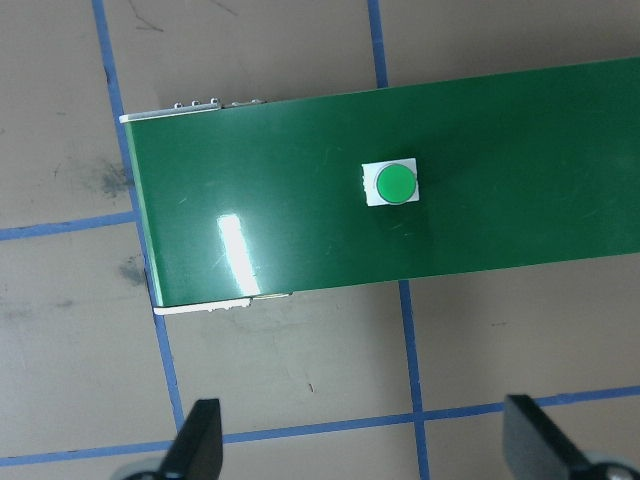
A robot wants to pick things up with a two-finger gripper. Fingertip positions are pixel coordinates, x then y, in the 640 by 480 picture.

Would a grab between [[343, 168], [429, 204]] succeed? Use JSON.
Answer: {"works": true}

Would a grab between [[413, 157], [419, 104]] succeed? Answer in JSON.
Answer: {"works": false, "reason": "misses"}

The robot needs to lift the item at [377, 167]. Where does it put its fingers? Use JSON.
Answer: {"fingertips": [[353, 185], [425, 180]]}

